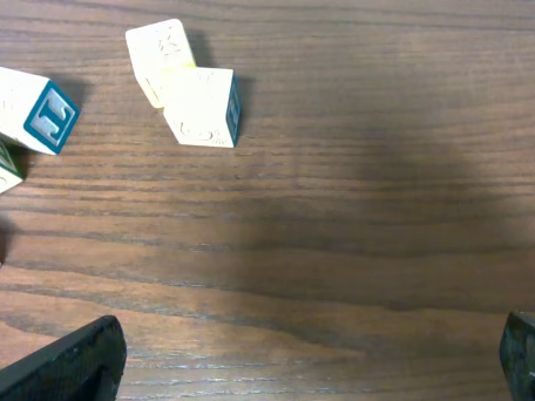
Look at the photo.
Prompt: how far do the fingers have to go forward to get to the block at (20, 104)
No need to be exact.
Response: Ignoring sideways offset, the block at (20, 104) is ahead of the fingertips along the approach axis by 11 centimeters.

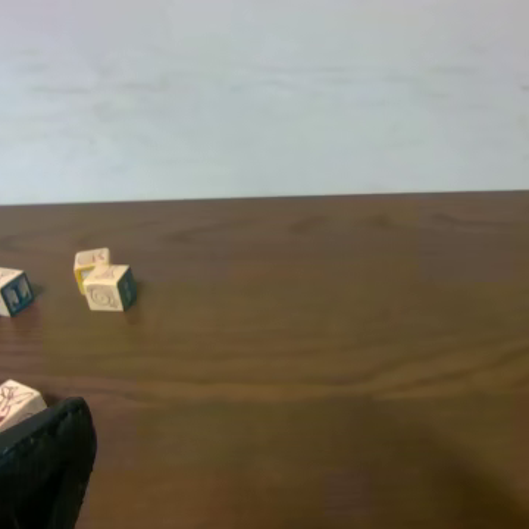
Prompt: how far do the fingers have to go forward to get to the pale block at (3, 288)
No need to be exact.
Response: Ignoring sideways offset, the pale block at (3, 288) is ahead of the fingertips along the approach axis by 27 centimeters.

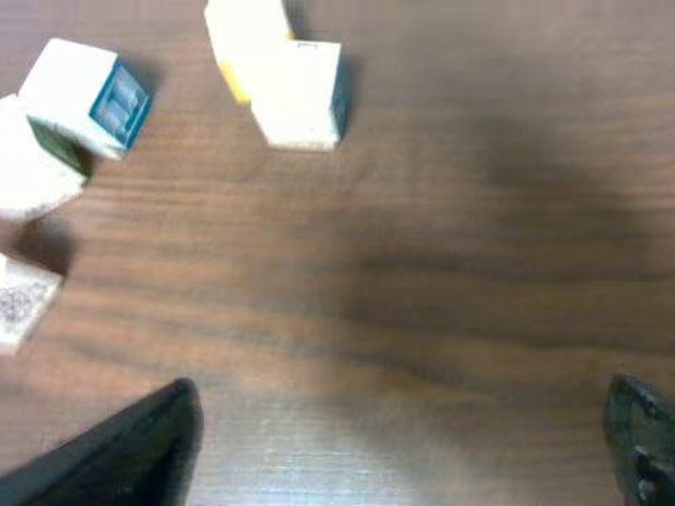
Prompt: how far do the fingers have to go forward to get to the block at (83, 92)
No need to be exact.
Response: Ignoring sideways offset, the block at (83, 92) is ahead of the fingertips along the approach axis by 12 centimeters.

